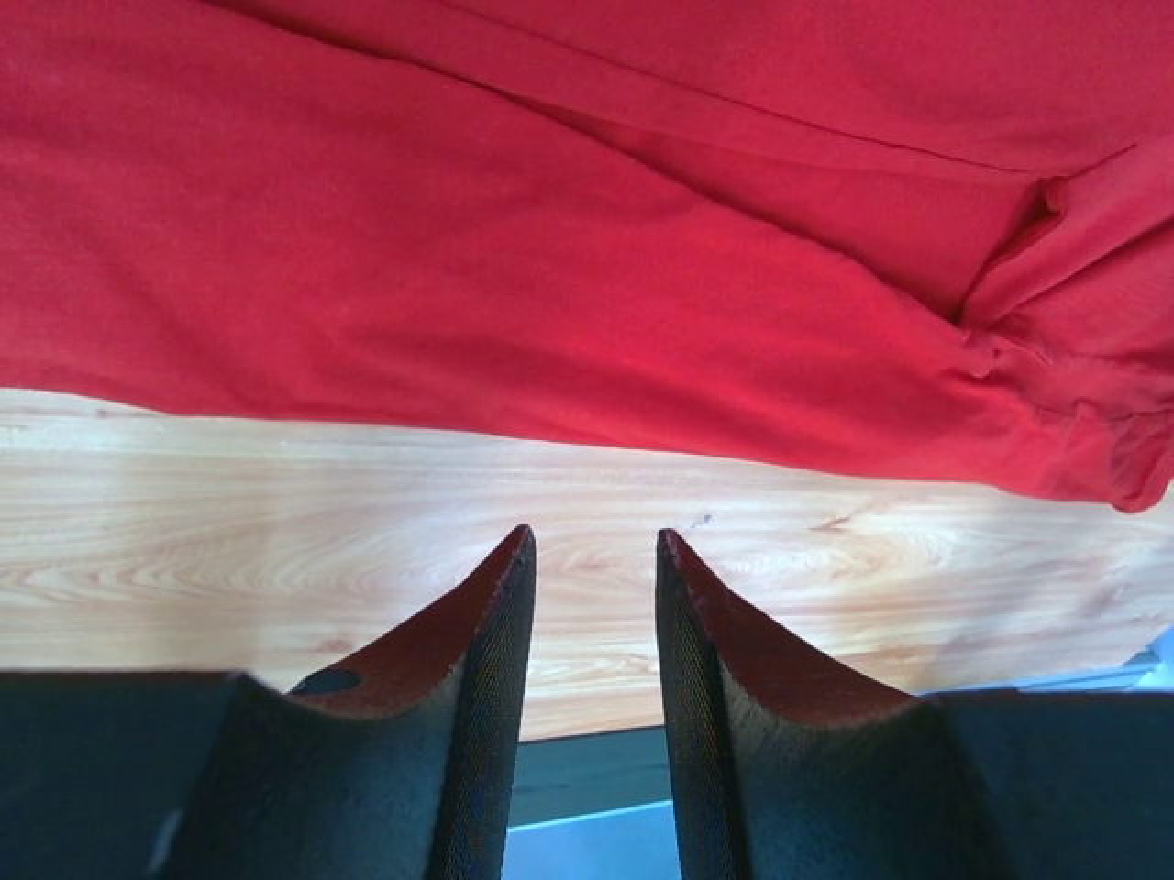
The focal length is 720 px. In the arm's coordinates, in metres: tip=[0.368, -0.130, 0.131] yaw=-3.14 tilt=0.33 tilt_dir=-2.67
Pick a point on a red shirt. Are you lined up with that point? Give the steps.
Red shirt: pixel (553, 220)
Going straight down, the gripper lands at: (492, 284)
Offset right in the image ≈ 0.021 m
Offset up in the image ≈ 0.020 m
Image right, in the arm's axes = (cos(yaw), sin(yaw)) = (cos(-3.14), sin(-3.14)) = (-1.000, -0.002)
Image up, in the arm's axes = (-sin(yaw), cos(yaw)) = (0.002, -1.000)
Move = offset right × image right + offset up × image up = 0.021 × (-1.000, -0.002) + 0.020 × (0.002, -1.000) = (-0.021, -0.020) m
New position = tip + move = (0.368, -0.130) + (-0.021, -0.020) = (0.347, -0.150) m
Distance to move = √((-0.021)² + (-0.020)²) = 0.029 m
Lined up (within 0.02 m)? 0.029 ≥ 0.02, so no
